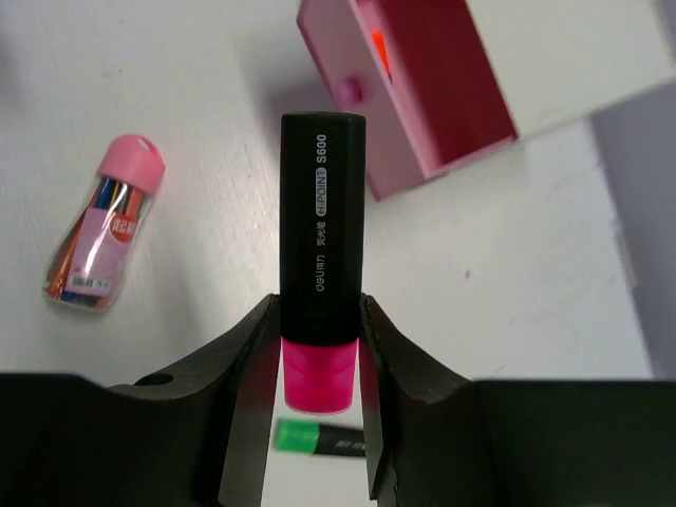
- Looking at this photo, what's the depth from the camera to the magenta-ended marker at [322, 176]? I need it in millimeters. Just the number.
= 118
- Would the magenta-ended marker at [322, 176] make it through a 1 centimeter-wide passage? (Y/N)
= N
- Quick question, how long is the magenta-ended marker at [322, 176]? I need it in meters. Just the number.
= 0.097
